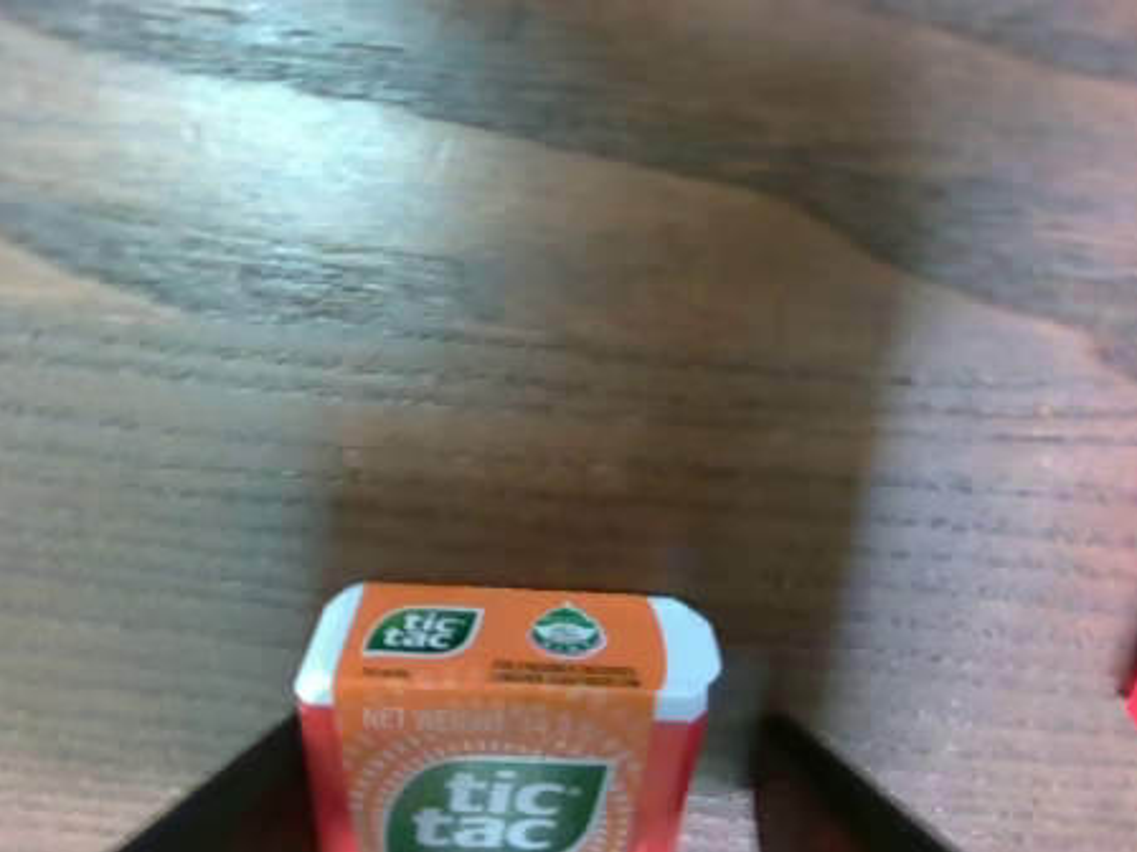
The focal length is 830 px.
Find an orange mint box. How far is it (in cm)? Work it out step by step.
Position in the image: (503, 706)
Opposite edges: (305, 748), (696, 748)
Size in the image = 696 - 305 = 391 px
Actual size ≈ 3.6 cm
Distance from the camera = focal length * actual size / size in the image = 830 * 3.6 / 391 = 7.6 cm
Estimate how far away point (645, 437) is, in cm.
7.9
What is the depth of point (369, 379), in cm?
7.6
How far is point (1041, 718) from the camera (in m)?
0.09
